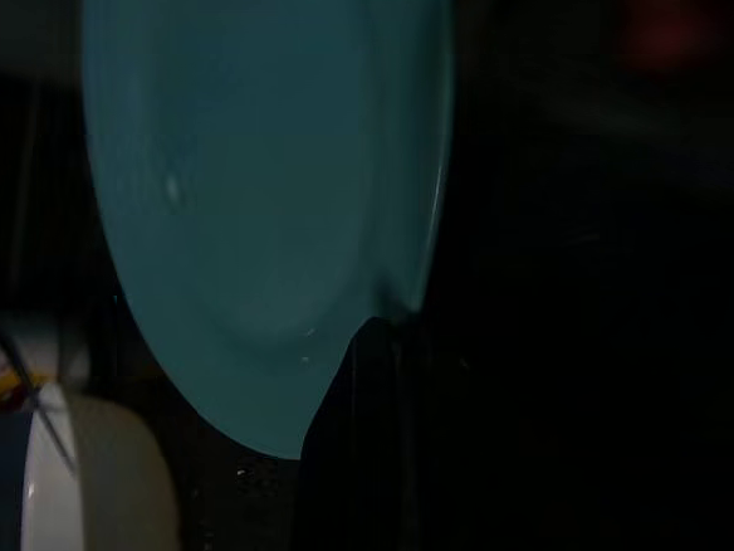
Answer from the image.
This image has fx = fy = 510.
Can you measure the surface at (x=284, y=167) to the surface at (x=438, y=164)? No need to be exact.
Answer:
64 millimetres
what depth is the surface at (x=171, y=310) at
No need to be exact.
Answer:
193 millimetres
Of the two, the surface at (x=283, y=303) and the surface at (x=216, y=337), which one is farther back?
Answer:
The surface at (x=216, y=337)
